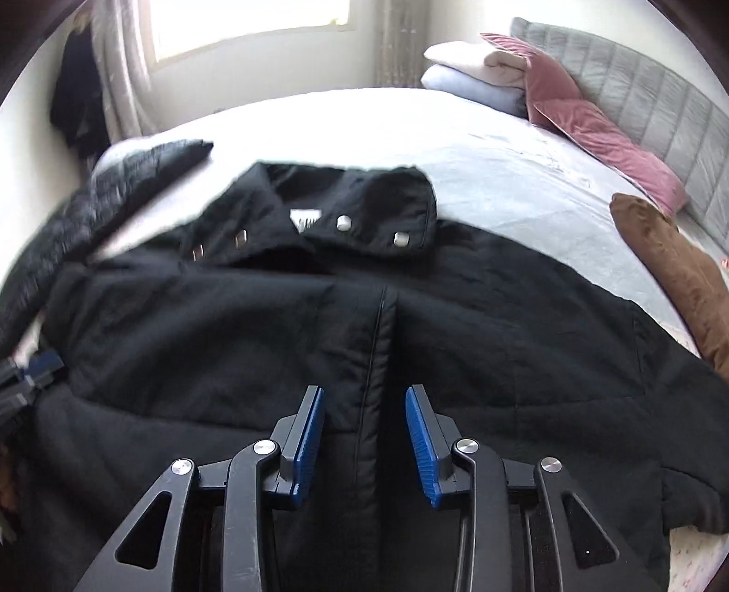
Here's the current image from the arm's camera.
camera to the spot at (424, 185) distance pls
Give it in mm. 263
Can you tell how far the spot at (338, 99) is from the camera (mm)? 808
Of the spot at (593, 435) and the spot at (160, 283), which one is farther from the camera? spot at (160, 283)
Estimate the true distance between the spot at (238, 275) and the spot at (338, 99). Give it in mm. 919
depth from camera for the spot at (238, 275)
Give it in mm. 177
Determine whether the spot at (304, 252) is positioned at a distance of less than 470 mm from the camera. Write 1 for yes and 0 for no. 1
Range to the spot at (435, 287) (mm)? 194
